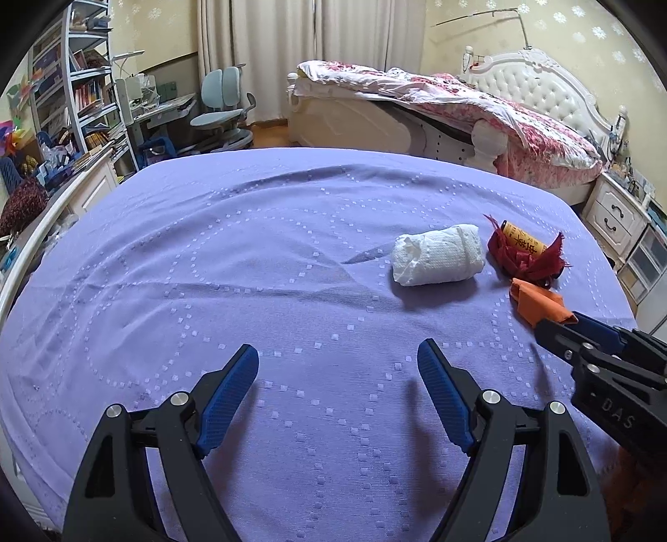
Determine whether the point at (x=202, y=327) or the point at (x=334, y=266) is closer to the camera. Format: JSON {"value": "point at (x=202, y=327)"}
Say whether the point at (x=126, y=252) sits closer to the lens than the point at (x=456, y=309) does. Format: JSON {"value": false}
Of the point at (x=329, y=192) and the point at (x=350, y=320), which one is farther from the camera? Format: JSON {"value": "point at (x=329, y=192)"}
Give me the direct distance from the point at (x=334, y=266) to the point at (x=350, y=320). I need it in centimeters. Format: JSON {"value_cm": 4.4}
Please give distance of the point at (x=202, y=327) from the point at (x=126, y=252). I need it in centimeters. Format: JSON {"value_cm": 13.3}
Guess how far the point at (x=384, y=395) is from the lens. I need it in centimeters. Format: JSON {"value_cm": 11.7}
